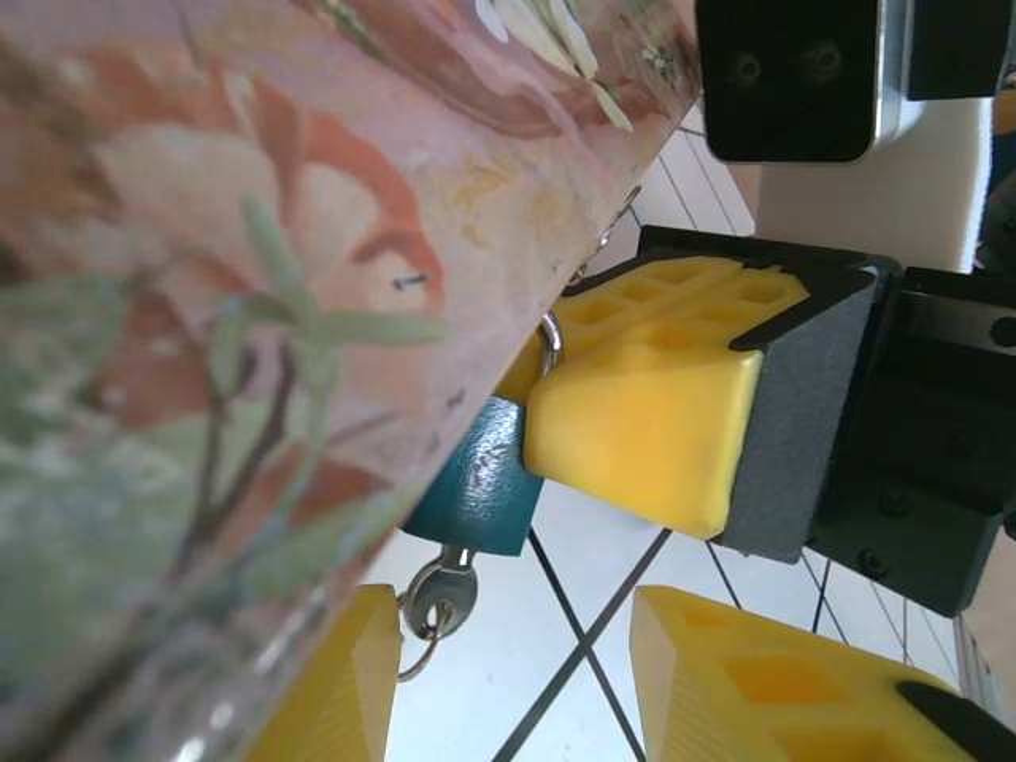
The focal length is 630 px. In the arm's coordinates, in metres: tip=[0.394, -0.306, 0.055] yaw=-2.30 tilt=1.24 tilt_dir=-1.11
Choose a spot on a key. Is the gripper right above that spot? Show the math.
Key: pixel (437, 600)
Going straight down, the gripper lands at: (444, 631)
Offset right in the image ≈ -0.002 m
Offset up in the image ≈ 0.005 m
Image right, in the arm's axes = (cos(yaw), sin(yaw)) = (cos(-2.30), sin(-2.30)) = (-0.666, -0.746)
Image up, in the arm's axes = (-sin(yaw), cos(yaw)) = (0.746, -0.666)
Move = offset right × image right + offset up × image up = -0.002 × (-0.666, -0.746) + 0.005 × (0.746, -0.666) = (0.005, -0.002) m
New position = tip + move = (0.394, -0.306) + (0.005, -0.002) = (0.399, -0.308) m
Length of the move = √(0.005² + (-0.002)²) = 0.005 m
Lined up (within 0.02 m)? 0.005 < 0.02, so yes
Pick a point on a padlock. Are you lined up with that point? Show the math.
Padlock: pixel (477, 484)
Going straight down, the gripper lands at: (444, 631)
Offset right in the image ≈ -0.010 m (measured in the arm's xy plane; from this camera angle, the point appears right of the landing spot)
Offset up in the image ≈ 0.018 m
Image right, in the arm's axes = (cos(yaw), sin(yaw)) = (cos(-2.30), sin(-2.30)) = (-0.666, -0.746)
Image up, in the arm's axes = (-sin(yaw), cos(yaw)) = (0.746, -0.666)
Move = offset right × image right + offset up × image up = -0.010 × (-0.666, -0.746) + 0.018 × (0.746, -0.666) = (0.020, -0.005) m
New position = tip + move = (0.394, -0.306) + (0.020, -0.005) = (0.414, -0.311) m
Length of the move = √(0.020² + (-0.005)²) = 0.021 m
Lined up (within 0.02 m)? 0.021 ≥ 0.02, so no
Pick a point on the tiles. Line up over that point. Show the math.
Tiles: pixel (492, 699)
Going straight down, the gripper lands at: (444, 631)
Offset right in the image ≈ 0.044 m
Offset up in the image ≈ -0.002 m
Image right, in the arm's axes = (cos(yaw), sin(yaw)) = (cos(-2.30), sin(-2.30)) = (-0.666, -0.746)
Image up, in the arm's axes = (-sin(yaw), cos(yaw)) = (0.746, -0.666)
Move = offset right × image right + offset up × image up = 0.044 × (-0.666, -0.746) + (-0.002) × (0.746, -0.666) = (-0.031, -0.031) m
New position = tip + move = (0.394, -0.306) + (-0.031, -0.031) = (0.363, -0.337) m
Length of the move = √((-0.031)² + (-0.031)²) = 0.044 m
Lined up to begin with (within 0.02 m)? 0.044 ≥ 0.02, so no
